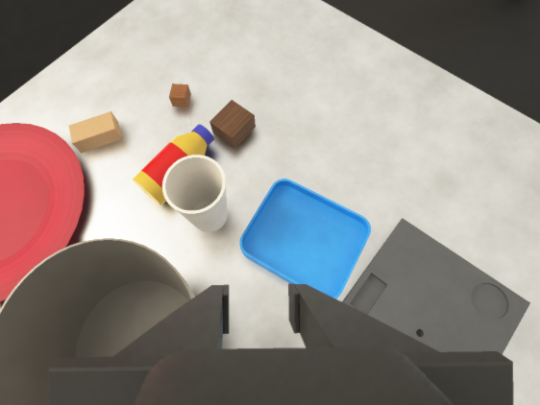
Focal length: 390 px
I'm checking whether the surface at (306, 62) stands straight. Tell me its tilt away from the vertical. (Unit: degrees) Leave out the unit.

90

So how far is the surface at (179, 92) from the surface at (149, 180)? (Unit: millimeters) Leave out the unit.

152

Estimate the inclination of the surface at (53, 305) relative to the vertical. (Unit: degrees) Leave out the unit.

9

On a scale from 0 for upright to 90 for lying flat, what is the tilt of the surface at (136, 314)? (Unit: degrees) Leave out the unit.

90

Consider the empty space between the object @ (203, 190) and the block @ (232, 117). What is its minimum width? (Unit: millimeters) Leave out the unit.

73

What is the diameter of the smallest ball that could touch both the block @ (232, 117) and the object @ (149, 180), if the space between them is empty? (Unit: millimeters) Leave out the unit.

13

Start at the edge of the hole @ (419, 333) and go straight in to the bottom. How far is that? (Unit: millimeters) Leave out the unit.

8

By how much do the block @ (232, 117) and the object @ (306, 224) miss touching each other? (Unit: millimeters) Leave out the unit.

80

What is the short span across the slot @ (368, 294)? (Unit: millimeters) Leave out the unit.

21

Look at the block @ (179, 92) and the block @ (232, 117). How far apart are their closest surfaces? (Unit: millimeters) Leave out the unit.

59

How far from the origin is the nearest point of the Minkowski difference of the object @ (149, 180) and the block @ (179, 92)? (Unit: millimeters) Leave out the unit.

54

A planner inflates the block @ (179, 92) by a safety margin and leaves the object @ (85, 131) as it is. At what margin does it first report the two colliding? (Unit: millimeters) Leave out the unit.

83

